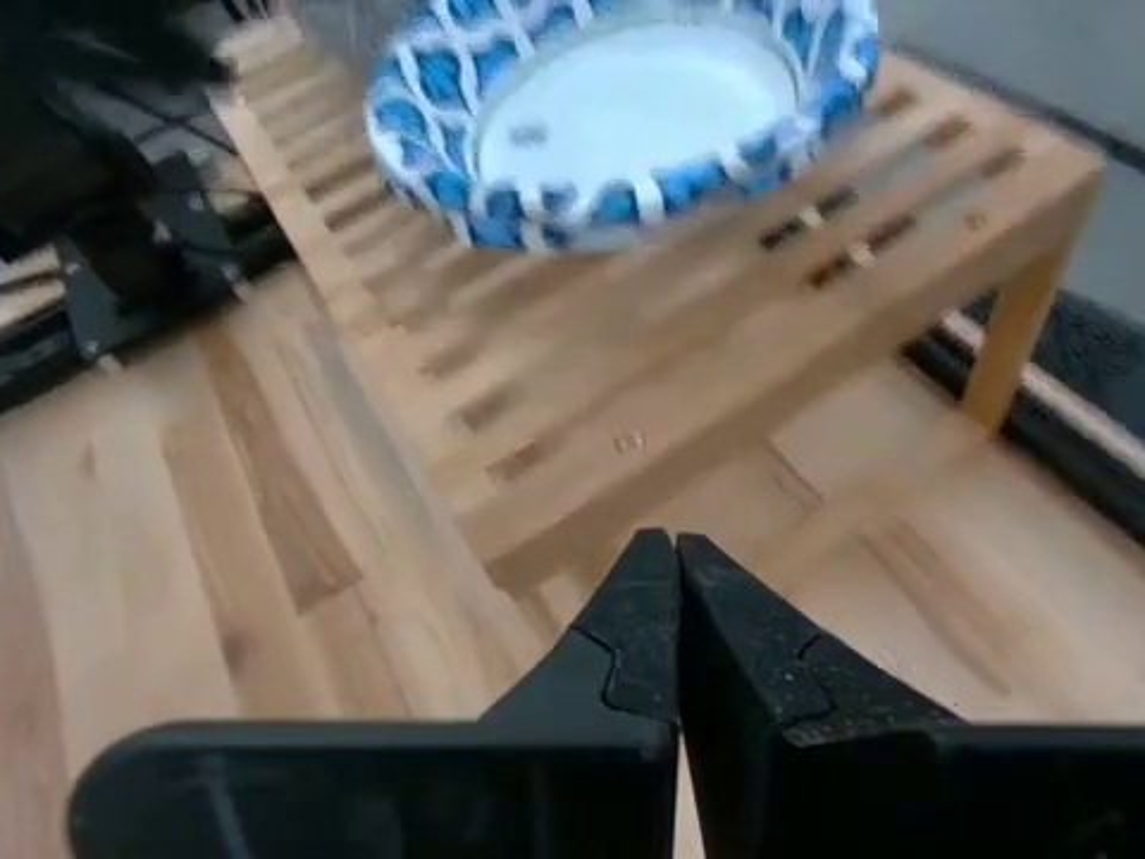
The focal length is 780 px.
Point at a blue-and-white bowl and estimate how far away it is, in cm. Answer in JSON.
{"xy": [578, 118], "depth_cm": 32.3}
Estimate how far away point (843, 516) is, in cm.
40.0
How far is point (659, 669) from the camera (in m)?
0.07
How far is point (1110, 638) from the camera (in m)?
0.35
